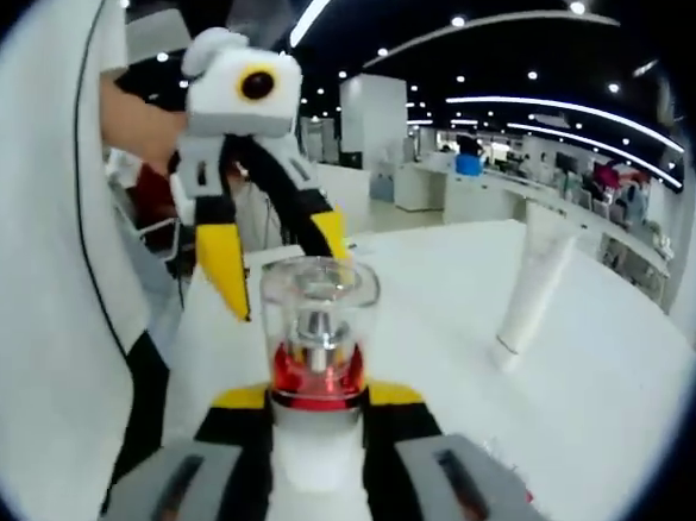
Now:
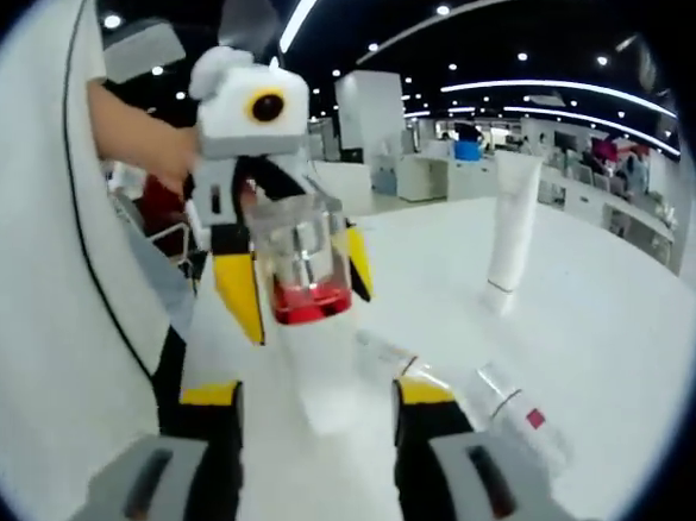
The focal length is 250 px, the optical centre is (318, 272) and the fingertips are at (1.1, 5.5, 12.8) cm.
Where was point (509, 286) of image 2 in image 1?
[518, 346]
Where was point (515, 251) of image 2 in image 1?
[532, 311]
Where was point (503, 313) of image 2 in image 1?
[508, 370]
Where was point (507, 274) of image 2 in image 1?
[518, 333]
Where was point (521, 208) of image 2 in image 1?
[548, 268]
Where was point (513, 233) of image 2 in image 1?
[533, 293]
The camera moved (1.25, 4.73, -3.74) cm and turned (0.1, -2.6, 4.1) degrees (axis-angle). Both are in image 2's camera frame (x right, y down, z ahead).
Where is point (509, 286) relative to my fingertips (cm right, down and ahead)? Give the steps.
Match in image 1: (518, 346)
Lens distortion: too large to triangulate
Estimated depth ~ 22.3 cm
Right of the camera ~ 21.9 cm
Down from the camera ~ 1.5 cm
Offset = (right, down, depth) - fingertips = (21.9, 1.5, 22.3) - (1.1, 5.5, 12.8) = (20.8, -4.0, 9.5) cm
Would the fingertips close on that exact spot? no
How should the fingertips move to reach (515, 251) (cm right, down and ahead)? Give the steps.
Match in image 1: (532, 311)
Lens distortion: too large to triangulate
Estimated depth ~ 20.5 cm
Right of the camera ~ 21.2 cm
Down from the camera ~ -2.3 cm
Offset = (right, down, depth) - fingertips = (21.2, -2.3, 20.5) - (1.1, 5.5, 12.8) = (20.1, -7.8, 7.7) cm
Would the fingertips close on that exact spot? no
